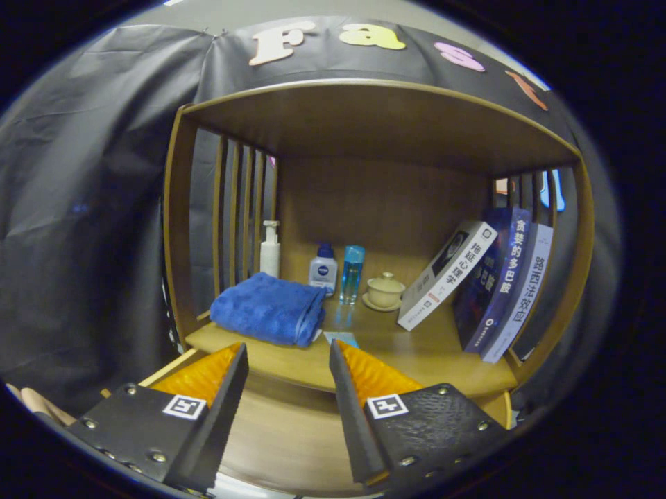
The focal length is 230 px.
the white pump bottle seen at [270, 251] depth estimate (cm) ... 47.9
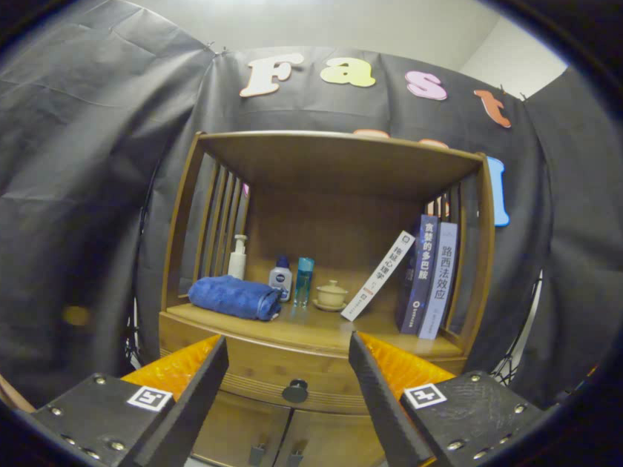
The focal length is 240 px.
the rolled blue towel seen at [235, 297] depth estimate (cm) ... 41.5
